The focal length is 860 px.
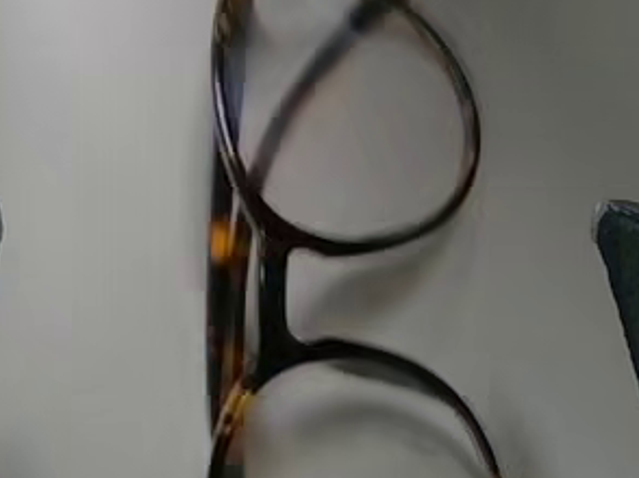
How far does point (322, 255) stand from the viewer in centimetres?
14.7

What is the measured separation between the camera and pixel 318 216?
149 millimetres

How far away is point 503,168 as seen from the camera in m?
0.145

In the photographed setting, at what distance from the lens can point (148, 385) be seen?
0.483 ft

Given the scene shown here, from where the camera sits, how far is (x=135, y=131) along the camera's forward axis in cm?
15.8

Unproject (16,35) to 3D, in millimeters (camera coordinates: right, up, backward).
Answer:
(-61, 41, -167)

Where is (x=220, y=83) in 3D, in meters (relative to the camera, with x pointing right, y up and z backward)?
(-0.018, 0.029, -0.157)

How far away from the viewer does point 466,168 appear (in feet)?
0.480

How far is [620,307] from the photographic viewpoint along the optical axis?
10.3 cm

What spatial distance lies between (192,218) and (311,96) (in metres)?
0.030

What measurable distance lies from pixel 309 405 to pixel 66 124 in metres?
0.069

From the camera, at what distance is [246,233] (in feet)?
0.493

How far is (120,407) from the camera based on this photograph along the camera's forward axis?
0.482ft

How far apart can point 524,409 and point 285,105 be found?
0.209ft

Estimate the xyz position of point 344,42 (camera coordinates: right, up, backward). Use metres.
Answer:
(0.005, 0.036, -0.155)

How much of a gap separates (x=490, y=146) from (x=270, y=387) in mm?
54
